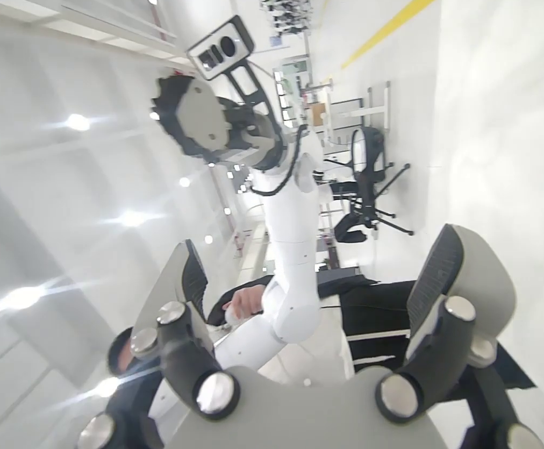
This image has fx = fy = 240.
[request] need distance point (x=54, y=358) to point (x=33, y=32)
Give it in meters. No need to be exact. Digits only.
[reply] 4.88
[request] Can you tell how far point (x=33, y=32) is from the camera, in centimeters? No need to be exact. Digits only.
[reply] 423
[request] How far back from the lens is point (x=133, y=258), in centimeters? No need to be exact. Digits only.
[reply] 502
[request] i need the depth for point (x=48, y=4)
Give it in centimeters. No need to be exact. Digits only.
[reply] 382
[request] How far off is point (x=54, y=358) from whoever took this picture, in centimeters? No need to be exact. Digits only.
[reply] 404
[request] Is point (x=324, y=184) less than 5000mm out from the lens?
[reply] Yes.
